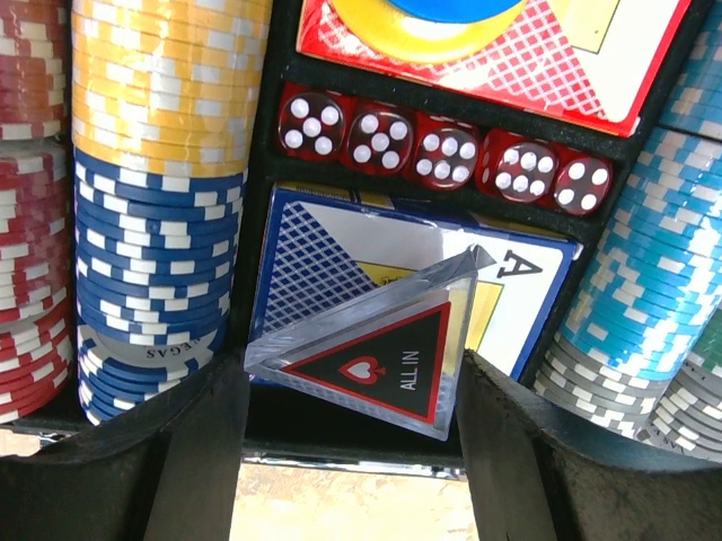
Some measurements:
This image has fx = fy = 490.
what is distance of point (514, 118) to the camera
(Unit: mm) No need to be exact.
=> 130 mm.
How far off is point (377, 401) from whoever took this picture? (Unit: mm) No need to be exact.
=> 147 mm.
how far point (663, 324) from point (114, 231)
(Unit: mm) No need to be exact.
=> 145 mm.
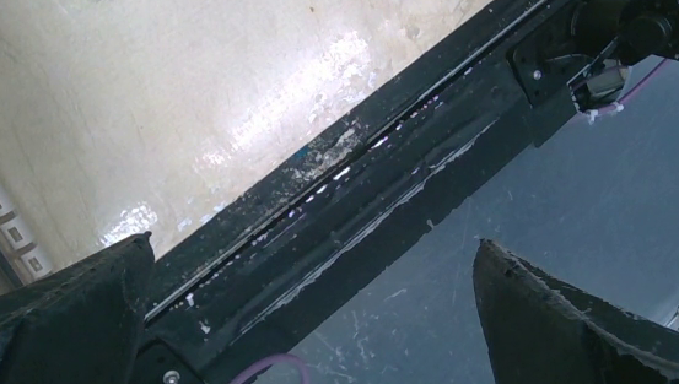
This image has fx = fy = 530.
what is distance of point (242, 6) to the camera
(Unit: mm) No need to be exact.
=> 399 mm.
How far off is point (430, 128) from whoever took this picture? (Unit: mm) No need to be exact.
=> 501 mm.
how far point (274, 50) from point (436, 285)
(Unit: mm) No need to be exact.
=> 292 mm.
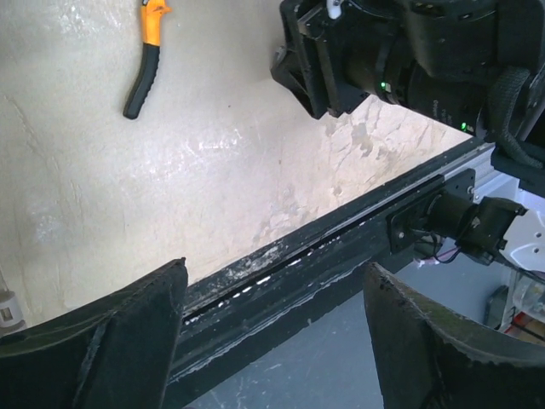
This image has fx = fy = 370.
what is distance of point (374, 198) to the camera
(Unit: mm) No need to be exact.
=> 497 mm.
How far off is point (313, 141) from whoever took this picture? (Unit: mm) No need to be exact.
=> 411 mm.
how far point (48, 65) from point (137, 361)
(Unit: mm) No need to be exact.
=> 250 mm.
